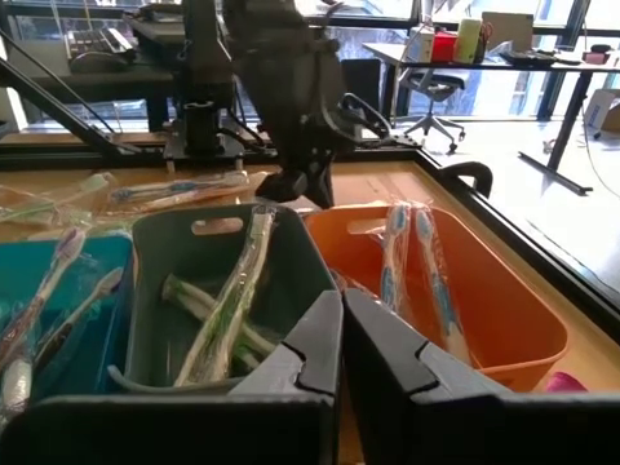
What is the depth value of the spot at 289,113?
Around 42.9 cm.
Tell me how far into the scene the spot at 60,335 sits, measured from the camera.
Somewhere near 31.4 cm.
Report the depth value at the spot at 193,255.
About 39.4 cm.
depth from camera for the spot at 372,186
64.3 cm or so.
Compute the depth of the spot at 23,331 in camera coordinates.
The camera is 29.1 cm from the spot at 23,331.
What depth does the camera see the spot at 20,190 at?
It's 56.3 cm away.
